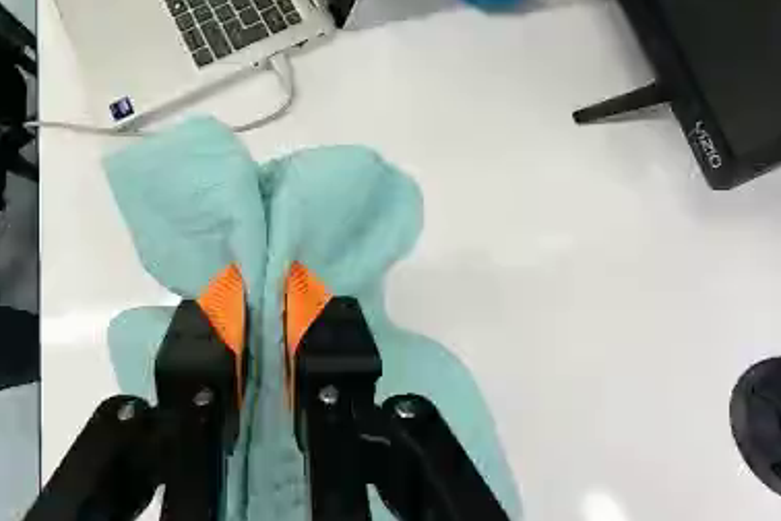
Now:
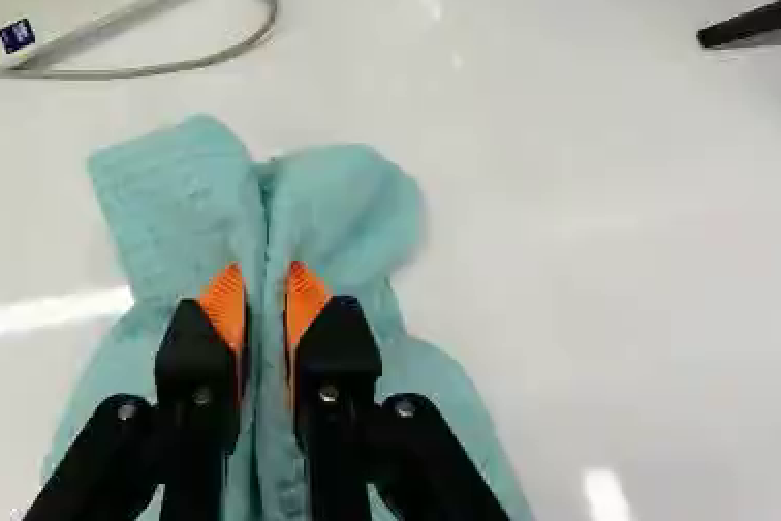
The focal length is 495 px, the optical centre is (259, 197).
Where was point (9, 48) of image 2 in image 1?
[116, 117]
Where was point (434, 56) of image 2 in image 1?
[399, 127]
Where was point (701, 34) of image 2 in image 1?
[575, 114]
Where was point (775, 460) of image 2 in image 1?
[608, 387]
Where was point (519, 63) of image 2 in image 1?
[454, 132]
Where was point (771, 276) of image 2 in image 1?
[612, 273]
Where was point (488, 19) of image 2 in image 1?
[435, 102]
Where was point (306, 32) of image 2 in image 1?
[314, 109]
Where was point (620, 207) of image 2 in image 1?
[515, 228]
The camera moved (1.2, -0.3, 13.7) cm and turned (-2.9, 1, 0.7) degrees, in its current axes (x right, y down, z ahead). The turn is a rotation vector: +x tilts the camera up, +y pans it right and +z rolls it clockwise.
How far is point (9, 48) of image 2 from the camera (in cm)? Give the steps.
Same point in image 1: (116, 117)
Lens distortion: small
Corrected for the turn = (116, 117) rotated by (2.9, -1, -0.7) degrees = (104, 92)
Parallax in x = 104 - 9 = 95 px
Pixels from centre = 104 - 259 = -155 px
Depth = (focal length * move right - pixels from centre * move ahead) / parallax = (495 * 1.2 - (-155) * 13.7) / 95 = (594 - (-2123.5)) / 95 = 2717.5 / 95 = 28.6 cm
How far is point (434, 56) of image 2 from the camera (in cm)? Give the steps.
Same point in image 1: (399, 127)
Lens distortion: small
Corrected for the turn = (399, 127) rotated by (2.9, -1, -0.7) degrees = (390, 100)
Parallax in x = 390 - 434 = -44 px
Pixels from centre = 390 - 259 = 131 px
Depth = (focal length * move right - pixels from centre * move ahead) / parallax = (495 * 1.2 - 131 * 13.7) / (-44) = (594 - 1794.7) / (-44) = -1200.7 / (-44) = 27.3 cm
